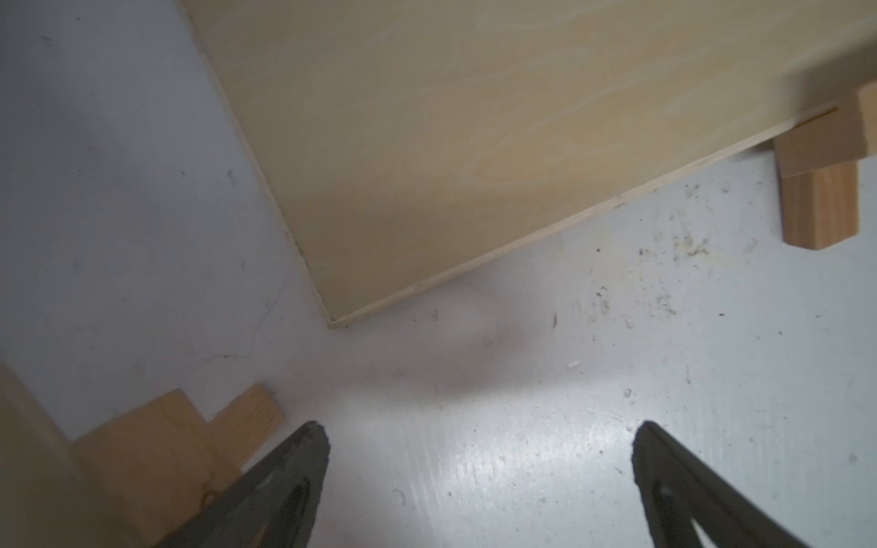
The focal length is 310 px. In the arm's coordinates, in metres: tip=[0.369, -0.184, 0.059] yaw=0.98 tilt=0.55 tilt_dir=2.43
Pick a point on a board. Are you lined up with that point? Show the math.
Board: pixel (443, 128)
Going straight down, the gripper lands at: (448, 413)
Gap right in the picture ≈ -0.002 m
Gap up in the picture ≈ 0.113 m
Picture right, in the arm's axes = (cos(yaw), sin(yaw)) = (cos(0.98), sin(0.98)) = (0.557, 0.830)
Picture up, in the arm's axes = (-sin(yaw), cos(yaw)) = (-0.830, 0.557)
Move = gap right · picture right + gap up · picture up = -0.002 · (0.557, 0.830) + 0.113 · (-0.830, 0.557) = (-0.095, 0.061) m
Target = tip + move = (0.369, -0.184) + (-0.095, 0.061) = (0.274, -0.123) m
Length of the move = √((-0.095)² + 0.061²) = 0.113 m
Lined up (within 0.02 m)? 0.113 ≥ 0.02, so no
